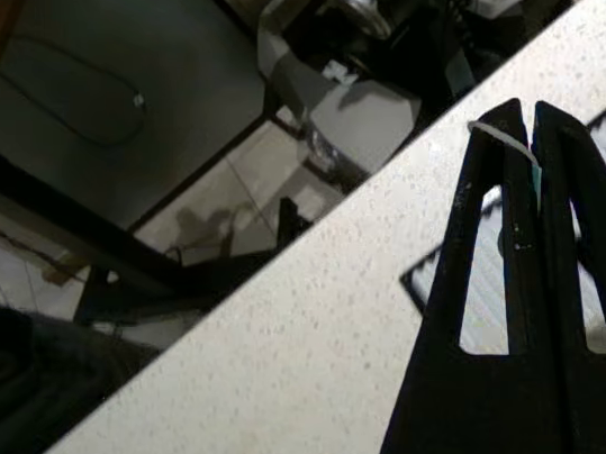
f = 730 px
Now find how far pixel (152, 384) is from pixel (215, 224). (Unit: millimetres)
Approximately 1326 millimetres
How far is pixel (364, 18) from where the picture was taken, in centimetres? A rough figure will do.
Approximately 115 centimetres
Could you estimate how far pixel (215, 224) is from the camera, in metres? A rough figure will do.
Approximately 1.83 metres
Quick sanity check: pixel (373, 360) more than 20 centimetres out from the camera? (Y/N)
Y
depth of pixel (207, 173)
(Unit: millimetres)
Approximately 1916 millimetres
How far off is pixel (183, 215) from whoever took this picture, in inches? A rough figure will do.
Approximately 75 inches
